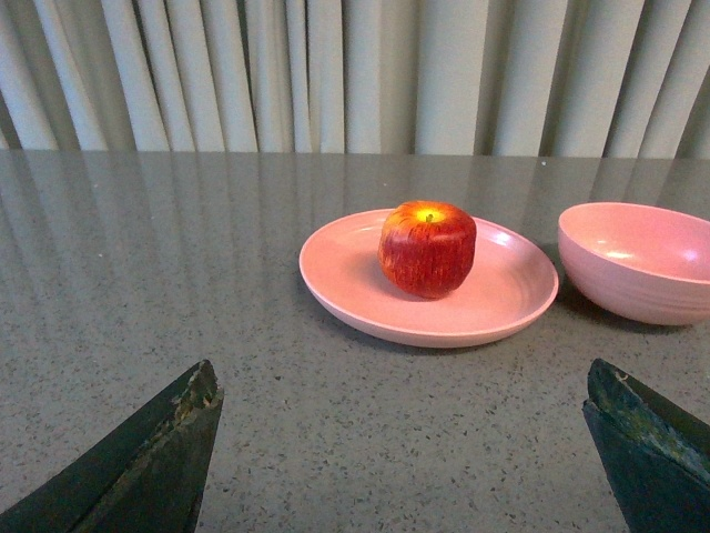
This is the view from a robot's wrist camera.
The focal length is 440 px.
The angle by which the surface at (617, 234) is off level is 66°.
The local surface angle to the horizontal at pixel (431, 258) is 84°.
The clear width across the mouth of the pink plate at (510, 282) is 18.3 centimeters.
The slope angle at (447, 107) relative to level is 85°.
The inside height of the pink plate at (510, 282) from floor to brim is 2.4 centimeters.
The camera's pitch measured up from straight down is 61°.
